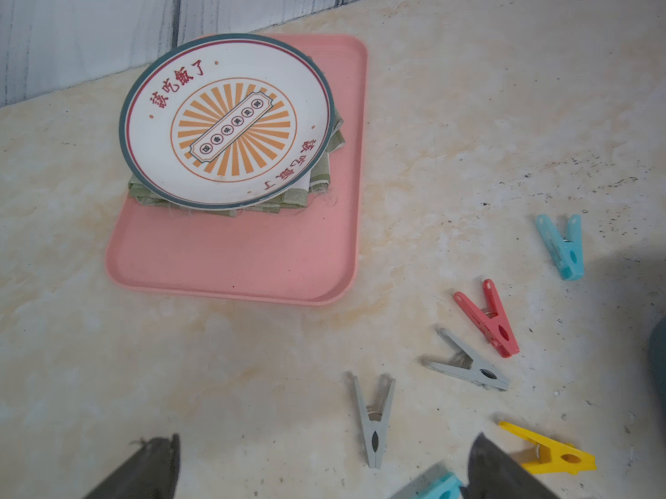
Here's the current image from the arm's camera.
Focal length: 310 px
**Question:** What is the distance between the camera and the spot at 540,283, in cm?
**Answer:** 25.8cm

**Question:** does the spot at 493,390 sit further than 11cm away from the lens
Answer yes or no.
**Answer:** Yes

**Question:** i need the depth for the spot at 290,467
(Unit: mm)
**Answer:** 199mm

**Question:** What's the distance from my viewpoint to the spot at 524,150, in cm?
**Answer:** 31.5cm

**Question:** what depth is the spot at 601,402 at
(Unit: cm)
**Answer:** 22.2cm

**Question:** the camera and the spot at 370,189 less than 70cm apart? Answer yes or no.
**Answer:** Yes

